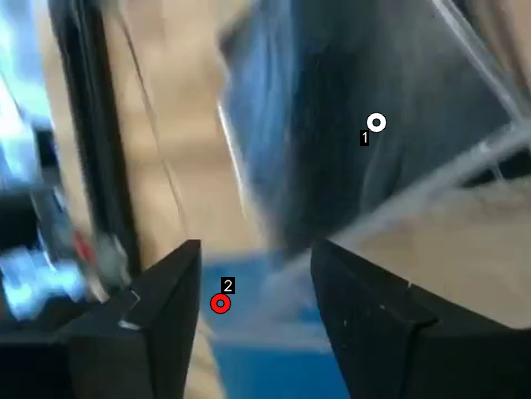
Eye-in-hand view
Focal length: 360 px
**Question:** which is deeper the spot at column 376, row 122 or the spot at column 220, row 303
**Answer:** spot at column 220, row 303

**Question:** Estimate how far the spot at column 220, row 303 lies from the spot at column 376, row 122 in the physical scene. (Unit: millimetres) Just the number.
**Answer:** 221

